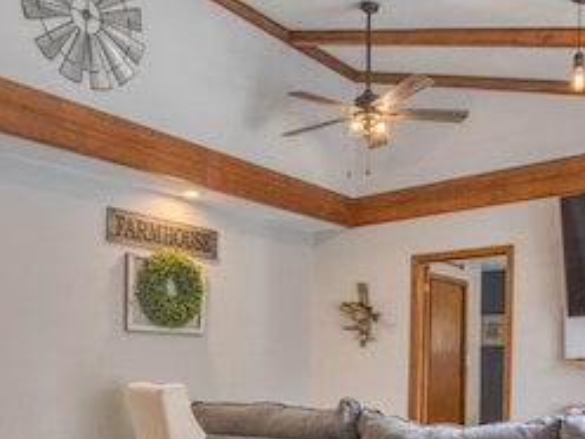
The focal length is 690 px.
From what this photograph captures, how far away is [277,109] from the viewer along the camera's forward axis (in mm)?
6026

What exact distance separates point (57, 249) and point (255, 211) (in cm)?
197

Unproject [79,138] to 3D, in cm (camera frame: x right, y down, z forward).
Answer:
(-132, -49, 418)

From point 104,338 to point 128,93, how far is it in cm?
170

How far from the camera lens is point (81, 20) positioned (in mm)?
4329

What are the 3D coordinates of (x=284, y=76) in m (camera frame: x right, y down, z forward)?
(-0.12, -1.18, 6.15)

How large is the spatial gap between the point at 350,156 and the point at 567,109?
72.3 inches

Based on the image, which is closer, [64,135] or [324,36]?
[64,135]

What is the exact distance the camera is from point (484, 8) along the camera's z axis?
4779 millimetres

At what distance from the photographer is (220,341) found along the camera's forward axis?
5770 millimetres

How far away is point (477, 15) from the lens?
4.92m

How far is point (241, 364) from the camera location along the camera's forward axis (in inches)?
235

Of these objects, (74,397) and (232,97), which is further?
(232,97)

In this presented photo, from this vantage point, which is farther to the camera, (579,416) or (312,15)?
(312,15)

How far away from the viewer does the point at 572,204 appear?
18.2ft

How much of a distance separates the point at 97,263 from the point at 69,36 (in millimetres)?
1526

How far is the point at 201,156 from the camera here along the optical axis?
5.10 metres

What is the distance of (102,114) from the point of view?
14.3 feet

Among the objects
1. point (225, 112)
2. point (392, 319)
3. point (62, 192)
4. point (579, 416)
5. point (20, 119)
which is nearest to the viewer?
point (579, 416)

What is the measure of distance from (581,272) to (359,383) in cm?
216

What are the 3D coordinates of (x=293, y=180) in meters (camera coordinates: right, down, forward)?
(-0.03, -0.31, 6.06)

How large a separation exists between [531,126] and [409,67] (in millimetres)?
1102

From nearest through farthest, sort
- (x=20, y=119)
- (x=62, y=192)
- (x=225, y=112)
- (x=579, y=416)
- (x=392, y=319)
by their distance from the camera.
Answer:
(x=579, y=416)
(x=20, y=119)
(x=62, y=192)
(x=225, y=112)
(x=392, y=319)
